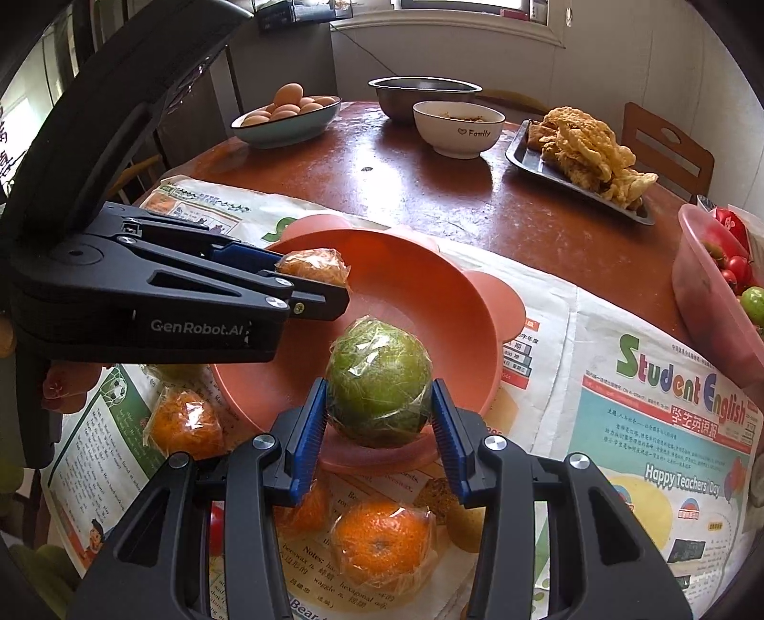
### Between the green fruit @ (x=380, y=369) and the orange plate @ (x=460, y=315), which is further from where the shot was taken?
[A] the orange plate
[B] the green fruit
[A]

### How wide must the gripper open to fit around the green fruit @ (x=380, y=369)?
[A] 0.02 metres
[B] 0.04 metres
[B]

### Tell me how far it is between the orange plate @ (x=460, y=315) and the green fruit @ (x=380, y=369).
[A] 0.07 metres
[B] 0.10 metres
[A]

